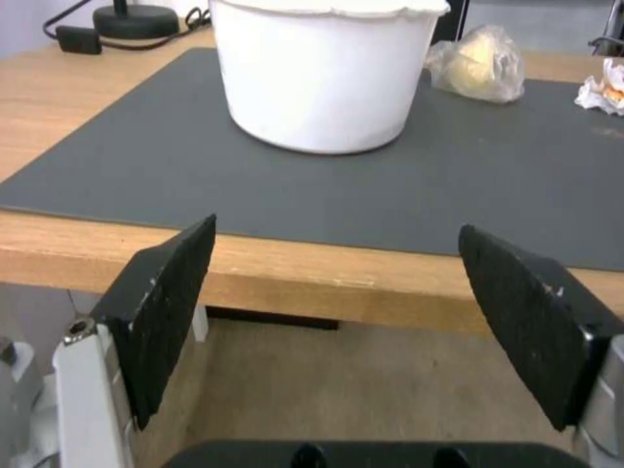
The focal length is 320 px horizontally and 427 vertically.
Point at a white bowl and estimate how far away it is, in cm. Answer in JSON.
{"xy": [322, 73], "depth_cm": 22.9}
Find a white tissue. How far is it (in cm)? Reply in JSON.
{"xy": [592, 96], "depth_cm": 42.2}
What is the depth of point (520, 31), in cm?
287.3
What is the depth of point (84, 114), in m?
0.30
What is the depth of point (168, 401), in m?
0.97
